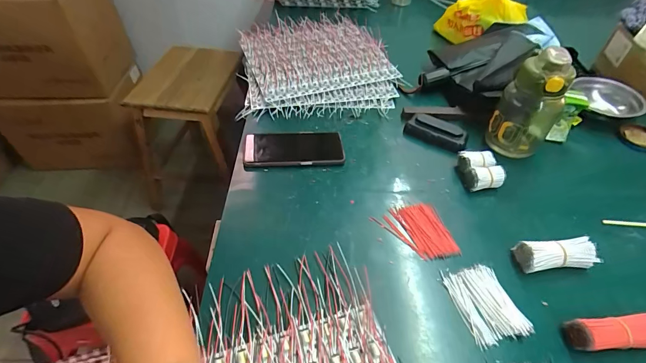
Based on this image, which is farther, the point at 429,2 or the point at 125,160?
the point at 125,160

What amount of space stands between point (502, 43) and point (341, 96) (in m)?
0.321

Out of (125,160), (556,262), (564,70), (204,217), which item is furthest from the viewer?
(125,160)

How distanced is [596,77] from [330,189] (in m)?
0.563

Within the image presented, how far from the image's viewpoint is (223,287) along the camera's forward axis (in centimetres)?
40.2

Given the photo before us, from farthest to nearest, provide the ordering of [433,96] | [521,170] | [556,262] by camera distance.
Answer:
[433,96], [521,170], [556,262]

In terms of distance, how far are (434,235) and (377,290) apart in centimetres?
11.4

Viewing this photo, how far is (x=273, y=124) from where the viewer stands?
607 mm

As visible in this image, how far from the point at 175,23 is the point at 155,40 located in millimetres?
206

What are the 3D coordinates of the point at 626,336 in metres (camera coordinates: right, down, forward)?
(0.317, 0.162, 0.359)

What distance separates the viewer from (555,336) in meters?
0.387

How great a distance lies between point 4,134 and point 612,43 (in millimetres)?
1879

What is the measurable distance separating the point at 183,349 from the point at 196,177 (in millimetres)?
1024

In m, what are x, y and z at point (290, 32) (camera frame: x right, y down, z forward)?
(-0.076, -0.351, 0.792)

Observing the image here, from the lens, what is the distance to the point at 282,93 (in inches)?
25.36

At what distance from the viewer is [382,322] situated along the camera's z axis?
0.387 meters

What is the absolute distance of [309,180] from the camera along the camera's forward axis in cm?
52.7

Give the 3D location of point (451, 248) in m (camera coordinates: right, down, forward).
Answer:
(0.170, 0.088, 0.454)

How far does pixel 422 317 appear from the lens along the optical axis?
396 millimetres

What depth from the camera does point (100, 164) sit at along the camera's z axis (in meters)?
1.393

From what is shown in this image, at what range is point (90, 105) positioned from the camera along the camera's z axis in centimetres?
123.0

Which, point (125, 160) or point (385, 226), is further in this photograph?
point (125, 160)

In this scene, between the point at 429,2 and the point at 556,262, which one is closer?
the point at 556,262
